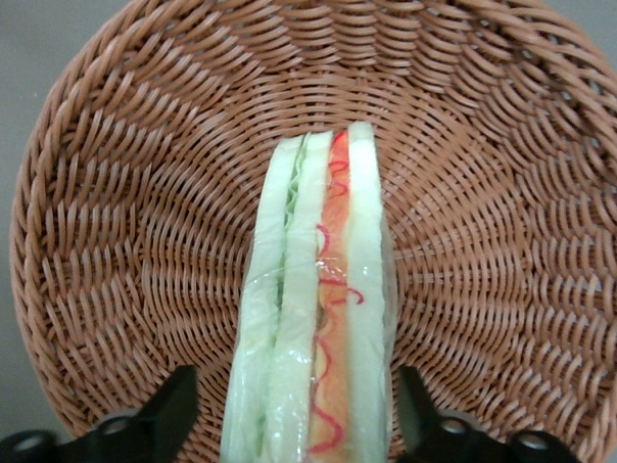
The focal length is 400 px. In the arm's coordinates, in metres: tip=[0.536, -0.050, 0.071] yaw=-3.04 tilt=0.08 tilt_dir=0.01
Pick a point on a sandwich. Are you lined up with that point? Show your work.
Sandwich: at (318, 308)
Spot straight below the gripper: (300, 377)
Error right in the image ~ 0.011 m
Error up in the image ~ 0.038 m
Image right, in the arm's axes = (cos(yaw), sin(yaw)) = (cos(-3.04), sin(-3.04)) = (-0.995, -0.101)
Image up, in the arm's axes = (-sin(yaw), cos(yaw)) = (0.101, -0.995)
Move = error right * image right + error up * image up = 0.011 * (-0.995, -0.101) + 0.038 * (0.101, -0.995) = (-0.007, -0.039) m
New position = tip + move = (0.536, -0.050) + (-0.007, -0.039) = (0.529, -0.089) m
Length of the move = sqrt((-0.007)**2 + (-0.039)**2) = 0.040 m
Lined up (within 0.02 m)? 0.040 >= 0.02, so no
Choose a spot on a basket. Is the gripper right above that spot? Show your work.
Basket: at (511, 204)
Spot straight below the gripper: (300, 377)
Error right in the image ~ 0.101 m
Error up in the image ~ 0.067 m
Image right, in the arm's axes = (cos(yaw), sin(yaw)) = (cos(-3.04), sin(-3.04)) = (-0.995, -0.101)
Image up, in the arm's axes = (-sin(yaw), cos(yaw)) = (0.101, -0.995)
Move = error right * image right + error up * image up = 0.101 * (-0.995, -0.101) + 0.067 * (0.101, -0.995) = (-0.094, -0.077) m
New position = tip + move = (0.536, -0.050) + (-0.094, -0.077) = (0.442, -0.127) m
Length of the move = sqrt((-0.094)**2 + (-0.077)**2) = 0.122 m
Lined up (within 0.02 m)? 0.122 >= 0.02, so no
